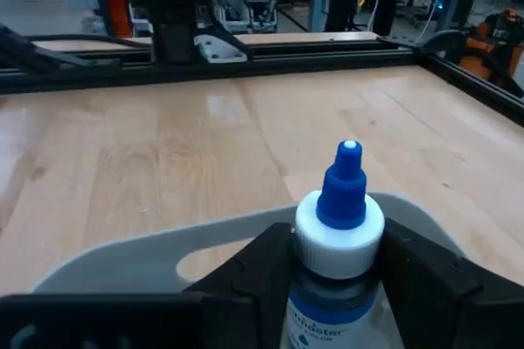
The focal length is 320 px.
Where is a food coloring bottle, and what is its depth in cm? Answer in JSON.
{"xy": [339, 209], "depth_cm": 9.0}
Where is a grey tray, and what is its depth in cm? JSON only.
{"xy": [138, 246], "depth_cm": 10.9}
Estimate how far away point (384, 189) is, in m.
0.26
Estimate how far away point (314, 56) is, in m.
0.44
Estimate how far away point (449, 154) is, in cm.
31.0
